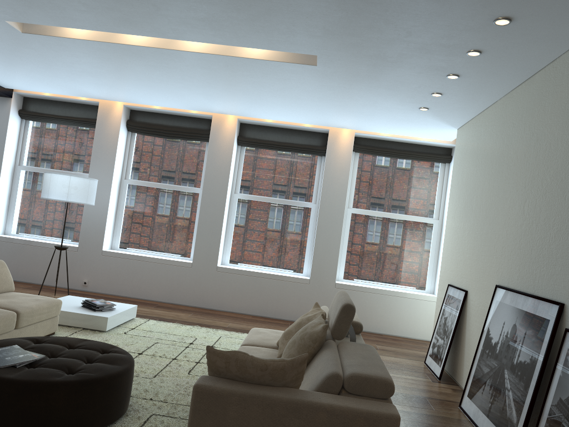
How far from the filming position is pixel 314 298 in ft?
24.7

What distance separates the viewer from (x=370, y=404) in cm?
241

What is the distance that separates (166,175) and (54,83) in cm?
212

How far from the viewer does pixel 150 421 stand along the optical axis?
3217 mm

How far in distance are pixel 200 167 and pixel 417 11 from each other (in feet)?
17.2

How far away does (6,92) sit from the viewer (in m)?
7.79

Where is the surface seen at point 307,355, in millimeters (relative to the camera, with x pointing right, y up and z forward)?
(113, -714, 2479)

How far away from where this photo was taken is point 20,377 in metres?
2.78

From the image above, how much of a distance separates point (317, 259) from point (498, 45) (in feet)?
14.4

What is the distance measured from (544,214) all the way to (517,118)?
3.88 ft

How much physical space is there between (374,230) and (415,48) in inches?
163

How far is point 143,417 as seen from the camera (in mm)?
3277

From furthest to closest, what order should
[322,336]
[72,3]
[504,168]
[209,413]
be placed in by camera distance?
[504,168]
[72,3]
[322,336]
[209,413]

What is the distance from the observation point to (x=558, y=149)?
3.66 meters

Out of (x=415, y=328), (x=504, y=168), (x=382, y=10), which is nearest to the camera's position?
(x=382, y=10)

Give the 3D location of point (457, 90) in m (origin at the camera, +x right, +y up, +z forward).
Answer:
(1.74, 1.24, 4.97)

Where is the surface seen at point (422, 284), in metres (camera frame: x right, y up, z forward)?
(2.18, -1.13, 7.78)

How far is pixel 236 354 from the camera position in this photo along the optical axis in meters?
2.45

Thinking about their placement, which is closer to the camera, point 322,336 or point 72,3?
point 322,336

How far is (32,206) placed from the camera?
8.19 m

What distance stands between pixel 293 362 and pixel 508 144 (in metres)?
3.33

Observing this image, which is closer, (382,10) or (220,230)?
(382,10)
